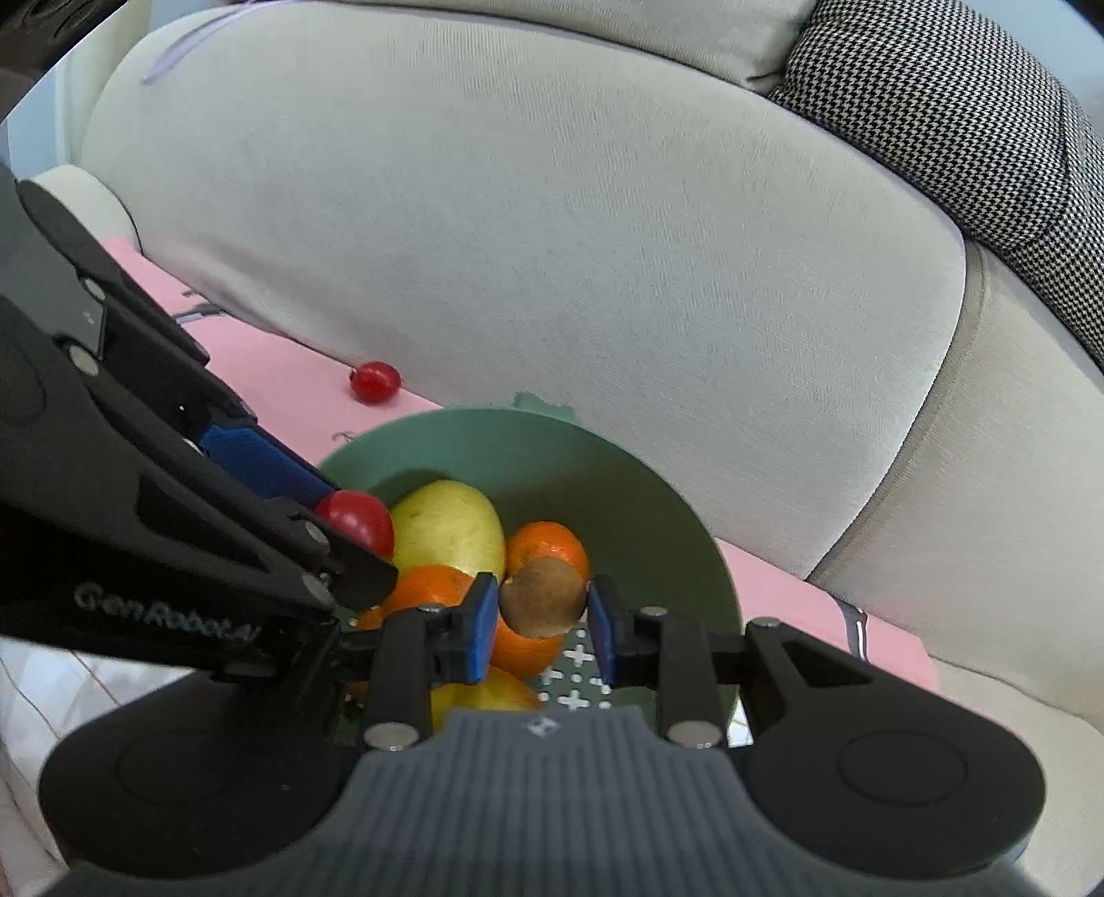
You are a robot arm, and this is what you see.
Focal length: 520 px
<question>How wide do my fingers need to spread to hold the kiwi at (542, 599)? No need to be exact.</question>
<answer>1in.</answer>
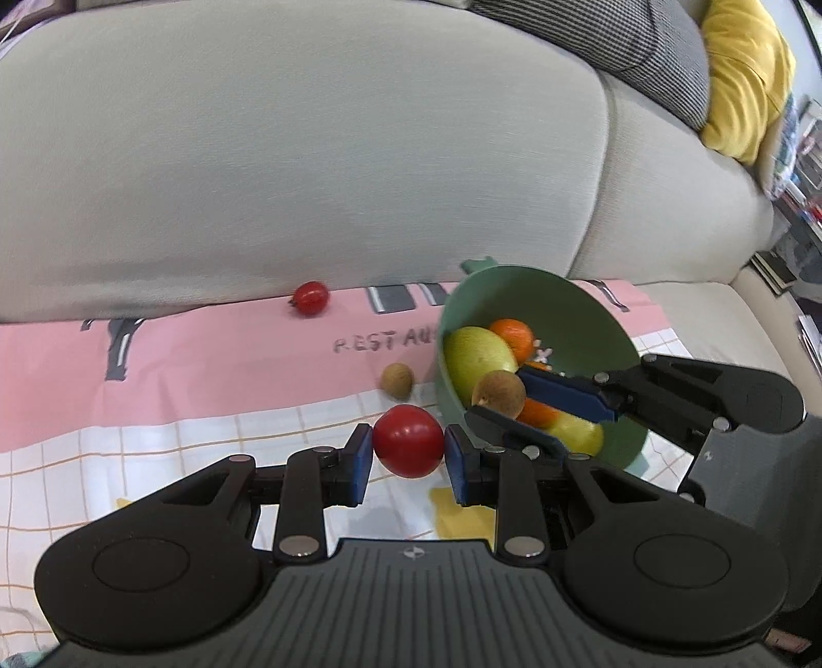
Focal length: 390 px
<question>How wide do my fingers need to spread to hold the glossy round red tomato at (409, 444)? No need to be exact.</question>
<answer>1in.</answer>
